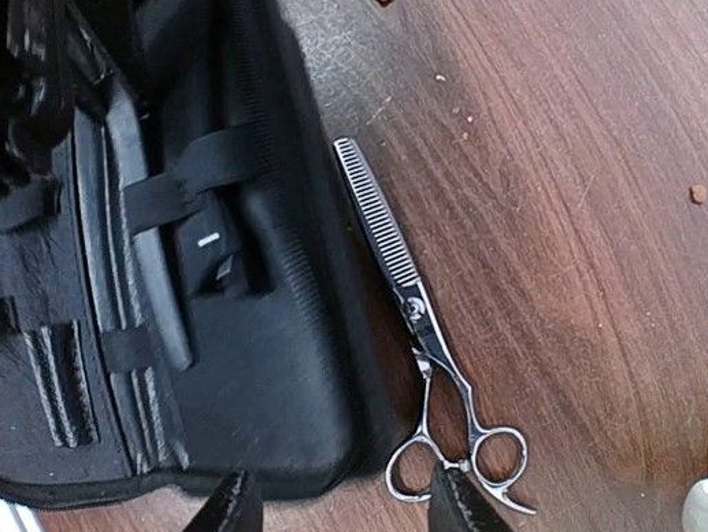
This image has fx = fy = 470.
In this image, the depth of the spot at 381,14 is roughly 18.6 centimetres.
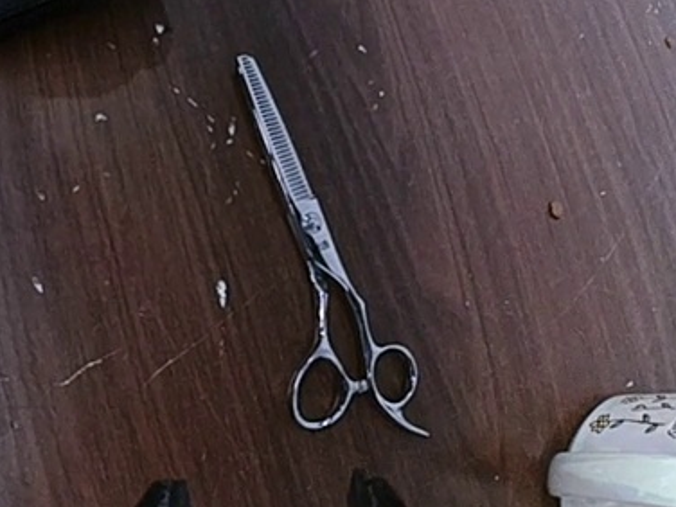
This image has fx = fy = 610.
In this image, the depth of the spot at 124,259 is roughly 20.0 centimetres.
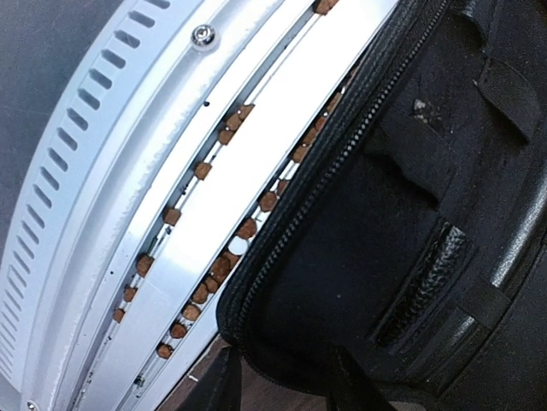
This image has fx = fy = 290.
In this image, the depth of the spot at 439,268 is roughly 9.6 centimetres.
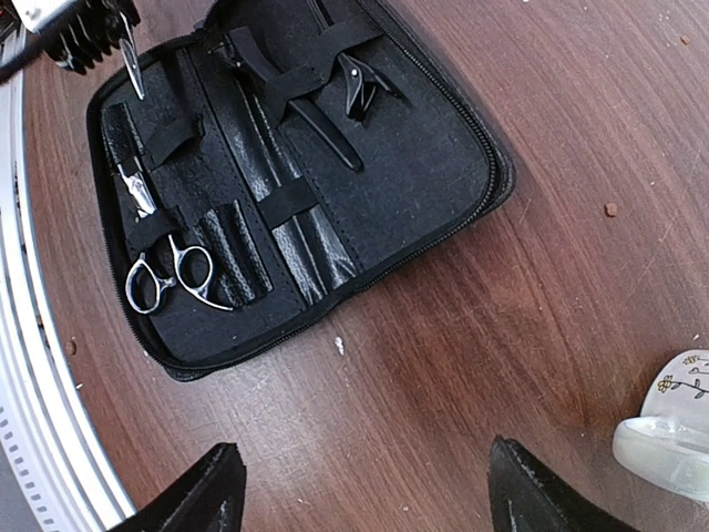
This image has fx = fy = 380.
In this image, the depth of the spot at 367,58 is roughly 16.5 centimetres.
